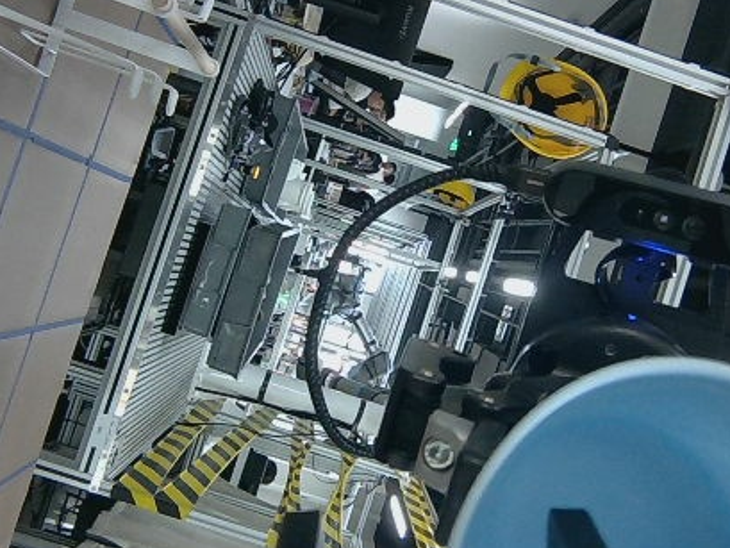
Could you estimate how far the point at column 77, row 261 is from the camera in metres? A rough figure will do. Digits only.
Answer:
1.22
depth of the point at column 79, row 140
Answer in metres. A rough figure will do. Digits only.
Answer:
1.06
Can you measure the point at column 77, row 261 to the point at column 561, row 272 in metres? A rough figure will do. Digits only.
Answer:
1.00
how far away is the point at column 56, row 281 from the camera in this shot
Answer in metres. A rough figure will do. Digits only.
Answer:
1.16
Which one is less deep in the scene, the point at column 648, row 445 or the point at column 561, row 272?
Answer:
point at column 648, row 445
